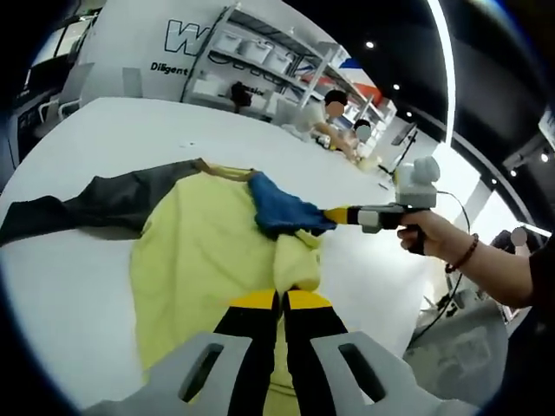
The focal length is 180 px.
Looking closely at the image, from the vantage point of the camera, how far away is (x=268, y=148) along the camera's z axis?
0.622 meters

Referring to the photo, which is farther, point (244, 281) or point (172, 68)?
point (172, 68)

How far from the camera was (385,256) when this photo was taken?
1.228 ft

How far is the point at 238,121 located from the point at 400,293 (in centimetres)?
90.2

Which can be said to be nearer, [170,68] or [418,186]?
[418,186]

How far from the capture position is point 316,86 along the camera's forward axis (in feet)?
8.497

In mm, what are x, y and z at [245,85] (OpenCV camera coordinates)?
(-535, -1820, 2261)

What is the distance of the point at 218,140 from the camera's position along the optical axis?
1.577ft

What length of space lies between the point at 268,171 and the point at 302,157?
12.51 inches

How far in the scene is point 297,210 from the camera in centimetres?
28.0

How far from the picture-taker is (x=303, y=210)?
0.287 metres

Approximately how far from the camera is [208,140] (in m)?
0.454

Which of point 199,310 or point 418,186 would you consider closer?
point 199,310

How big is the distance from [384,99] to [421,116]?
47.73 inches

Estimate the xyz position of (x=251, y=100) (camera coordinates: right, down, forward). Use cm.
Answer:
(-38.1, -136.1, 204.1)

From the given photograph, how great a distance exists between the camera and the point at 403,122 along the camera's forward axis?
4.411 m

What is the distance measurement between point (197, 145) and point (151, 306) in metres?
0.390

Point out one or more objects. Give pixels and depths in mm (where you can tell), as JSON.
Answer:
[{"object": "white table", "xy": [113, 130]}, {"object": "dark grey sleeve", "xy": [95, 204]}, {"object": "blue sleeve", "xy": [282, 208], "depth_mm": 269}, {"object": "yellow garment", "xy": [204, 251], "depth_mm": 189}]
